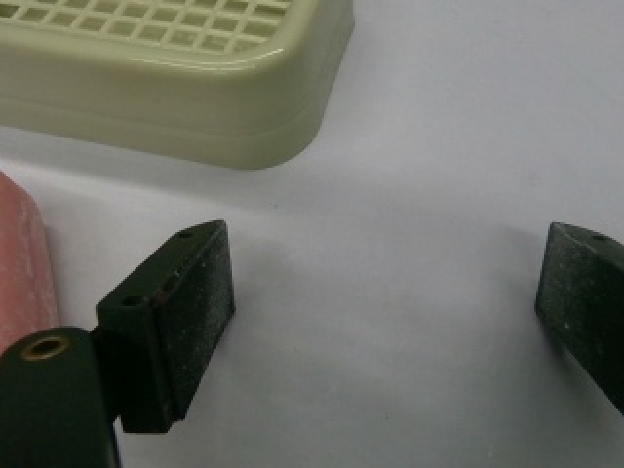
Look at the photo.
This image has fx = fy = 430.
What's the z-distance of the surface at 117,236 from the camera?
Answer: That's 4.6 in.
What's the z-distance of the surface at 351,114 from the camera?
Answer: That's 5.2 in.
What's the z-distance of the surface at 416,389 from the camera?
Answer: That's 3.6 in.
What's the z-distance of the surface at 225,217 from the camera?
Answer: That's 4.6 in.
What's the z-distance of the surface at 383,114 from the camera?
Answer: That's 5.1 in.
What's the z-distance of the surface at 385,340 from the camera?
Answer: That's 3.9 in.
